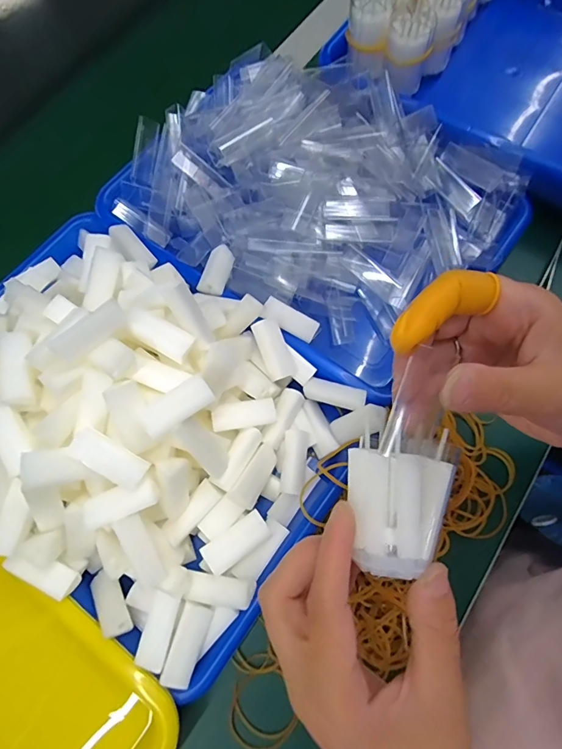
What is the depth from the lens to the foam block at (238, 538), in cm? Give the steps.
Opposite edges: (204, 568), (266, 523)
Real size across the view ≈ 5.1 cm
Apparent size = √((266 - 204)² + (568 - 523)²) = 77 px
Focal length ≈ 420 px
Distance from the camera = focal length × real size / apparent size = 420 × 5.1 / 77 = 27.8 cm
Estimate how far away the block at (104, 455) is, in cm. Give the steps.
Opposite edges: (73, 438), (141, 479)
Real size across the view ≈ 4.8 cm
Apparent size = √((141 - 73)² + (479 - 438)²) = 79 px
Distance from the camera = focal length × real size / apparent size = 420 × 4.8 / 79 = 25.5 cm
